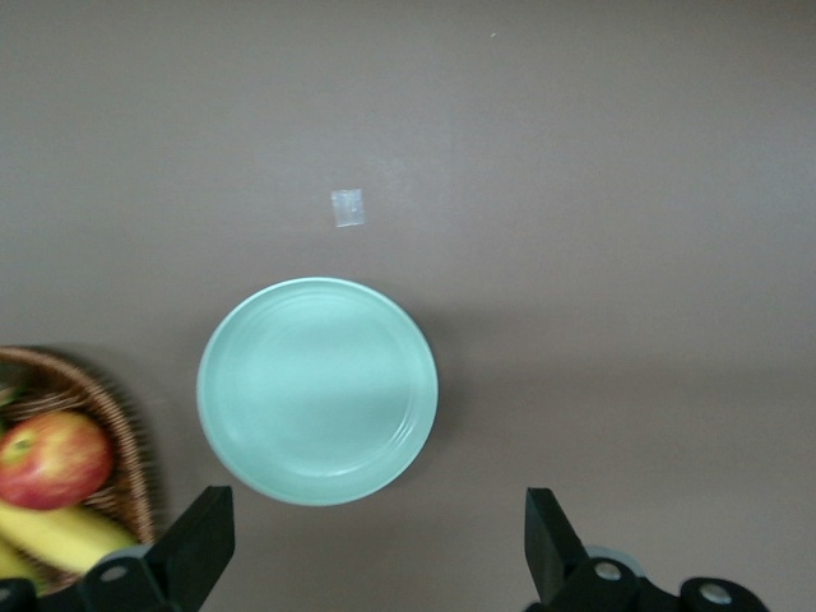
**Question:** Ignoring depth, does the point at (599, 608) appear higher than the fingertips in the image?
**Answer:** no

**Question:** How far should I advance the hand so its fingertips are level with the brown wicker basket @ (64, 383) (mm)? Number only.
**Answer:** 235

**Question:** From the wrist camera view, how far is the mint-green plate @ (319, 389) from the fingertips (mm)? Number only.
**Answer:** 278

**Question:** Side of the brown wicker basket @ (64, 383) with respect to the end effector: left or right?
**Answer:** left

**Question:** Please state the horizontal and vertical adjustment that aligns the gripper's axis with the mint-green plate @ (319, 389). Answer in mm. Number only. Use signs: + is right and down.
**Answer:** (-71, 30)

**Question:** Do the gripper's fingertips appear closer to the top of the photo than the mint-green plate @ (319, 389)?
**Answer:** no

